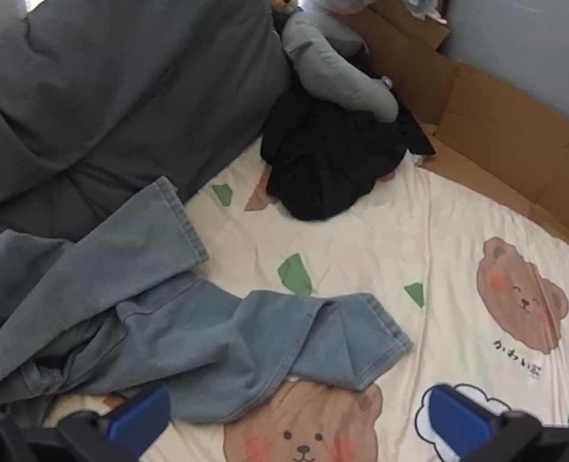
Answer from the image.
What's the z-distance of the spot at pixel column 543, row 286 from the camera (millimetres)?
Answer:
Its depth is about 624 millimetres.
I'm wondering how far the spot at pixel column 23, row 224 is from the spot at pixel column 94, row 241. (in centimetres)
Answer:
Approximately 10.1 centimetres.
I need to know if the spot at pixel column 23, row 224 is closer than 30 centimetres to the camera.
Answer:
Nope
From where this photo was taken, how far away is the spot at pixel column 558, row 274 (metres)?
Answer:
0.645 metres from the camera.
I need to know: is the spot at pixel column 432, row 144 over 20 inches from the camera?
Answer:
Yep
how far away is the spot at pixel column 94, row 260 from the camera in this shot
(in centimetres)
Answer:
47.6 centimetres from the camera.
